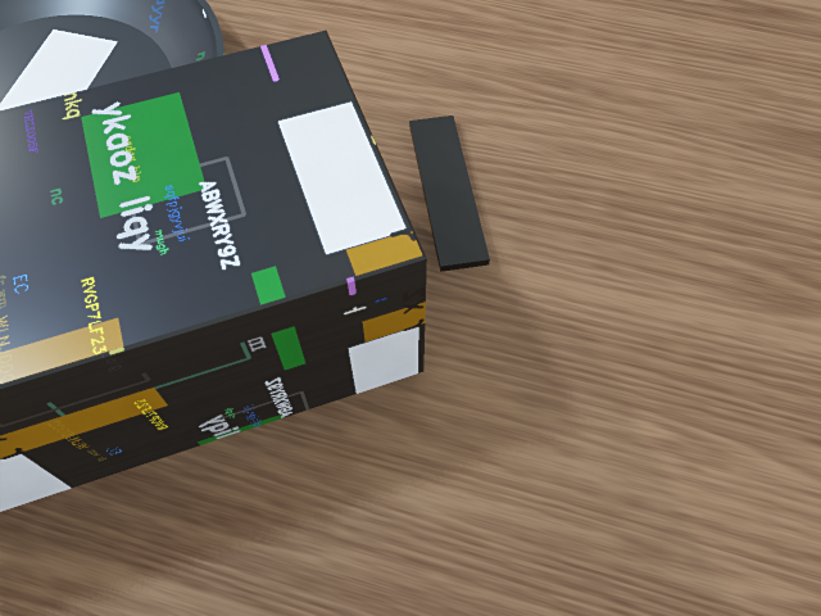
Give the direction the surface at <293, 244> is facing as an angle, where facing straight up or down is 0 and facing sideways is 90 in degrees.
0

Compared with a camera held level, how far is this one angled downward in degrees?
61

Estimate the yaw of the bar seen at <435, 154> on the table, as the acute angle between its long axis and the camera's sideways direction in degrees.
81

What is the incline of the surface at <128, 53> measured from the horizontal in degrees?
0

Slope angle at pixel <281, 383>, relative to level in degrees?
90

